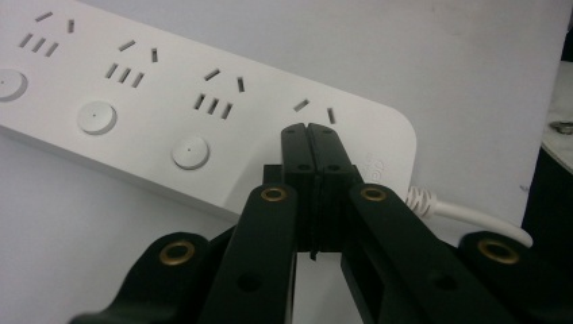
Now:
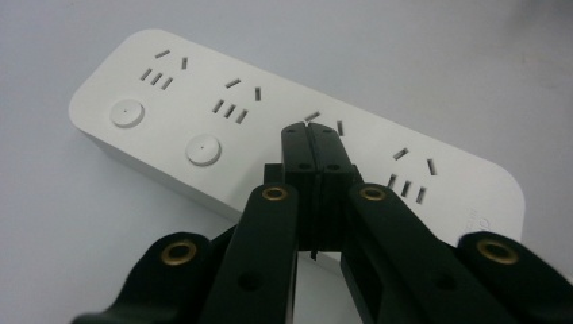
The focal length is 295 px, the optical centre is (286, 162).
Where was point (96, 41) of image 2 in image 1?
out of view
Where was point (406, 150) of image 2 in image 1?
[307, 101]
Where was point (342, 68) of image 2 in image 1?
[256, 25]
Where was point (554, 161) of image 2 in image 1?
[456, 104]
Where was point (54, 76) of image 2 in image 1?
out of view
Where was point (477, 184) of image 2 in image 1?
[374, 128]
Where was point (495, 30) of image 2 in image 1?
out of view
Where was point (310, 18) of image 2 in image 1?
out of view
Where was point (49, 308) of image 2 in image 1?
out of view
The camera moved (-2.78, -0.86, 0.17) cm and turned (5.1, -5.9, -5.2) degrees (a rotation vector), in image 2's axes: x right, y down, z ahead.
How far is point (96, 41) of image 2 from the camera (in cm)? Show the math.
Same point in image 1: out of view, so can't triangulate
Estimated depth ≈ 19.3 cm
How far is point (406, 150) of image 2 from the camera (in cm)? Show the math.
Same point in image 1: (307, 101)
Lens distortion: small
Corrected for the turn = (307, 101) rotated by (-5.1, 5.9, 5.2) degrees = (342, 131)
Disparity in x = 342 − 406 = -64 px
Pixels from centre = 342 − 286 = 56 px
Depth = (focal length × move right − pixels from centre × move ahead) / disparity = (295 × (-2.78) − 56 × 0.17) / (-64) = (-820.1 − 9.52) / (-64) = -829.62 / (-64) = 13.0 cm
